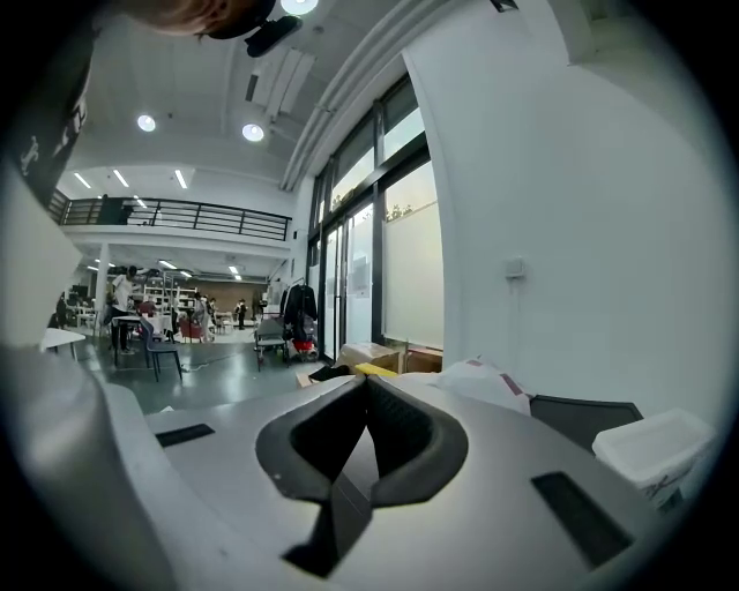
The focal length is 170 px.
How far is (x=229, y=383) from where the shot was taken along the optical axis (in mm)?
1802

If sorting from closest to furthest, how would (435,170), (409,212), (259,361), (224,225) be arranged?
(435,170) → (409,212) → (259,361) → (224,225)

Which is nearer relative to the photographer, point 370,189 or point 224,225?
point 370,189

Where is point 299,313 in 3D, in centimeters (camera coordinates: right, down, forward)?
(-118.0, 40.1, 289.7)

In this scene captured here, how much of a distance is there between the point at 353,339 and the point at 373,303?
705mm

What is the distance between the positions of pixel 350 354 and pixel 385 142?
9.128ft

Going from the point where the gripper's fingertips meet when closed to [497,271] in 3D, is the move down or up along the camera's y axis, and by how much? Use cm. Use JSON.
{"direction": "up", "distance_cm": 14.1}

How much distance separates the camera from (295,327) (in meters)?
2.784

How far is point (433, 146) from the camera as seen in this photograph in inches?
38.73

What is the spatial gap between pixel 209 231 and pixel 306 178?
3.057 m

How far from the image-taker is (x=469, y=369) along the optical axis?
12.90 inches

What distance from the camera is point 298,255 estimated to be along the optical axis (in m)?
4.060

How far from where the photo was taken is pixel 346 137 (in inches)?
121.82

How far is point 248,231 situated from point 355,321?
176.29 inches

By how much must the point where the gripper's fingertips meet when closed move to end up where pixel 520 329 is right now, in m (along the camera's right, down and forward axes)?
(0.681, 0.121, 0.511)

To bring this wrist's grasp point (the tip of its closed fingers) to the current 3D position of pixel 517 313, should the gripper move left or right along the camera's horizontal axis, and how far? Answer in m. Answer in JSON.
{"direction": "right", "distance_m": 0.673}

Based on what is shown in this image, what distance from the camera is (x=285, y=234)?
16.399 ft

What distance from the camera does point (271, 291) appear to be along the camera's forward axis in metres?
4.619

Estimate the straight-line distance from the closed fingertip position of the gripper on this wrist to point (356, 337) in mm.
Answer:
2232

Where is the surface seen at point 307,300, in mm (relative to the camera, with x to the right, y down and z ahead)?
(-1086, 189, 3059)

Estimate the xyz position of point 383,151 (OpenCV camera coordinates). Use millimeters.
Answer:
(226, -1931, 2051)

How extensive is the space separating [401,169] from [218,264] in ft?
21.866

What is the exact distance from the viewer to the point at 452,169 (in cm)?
89.0

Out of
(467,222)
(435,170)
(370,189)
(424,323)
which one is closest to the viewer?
(467,222)

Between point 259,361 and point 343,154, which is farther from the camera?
point 343,154

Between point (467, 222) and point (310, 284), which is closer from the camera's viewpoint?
point (467, 222)

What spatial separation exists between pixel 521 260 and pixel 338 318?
7.564 feet
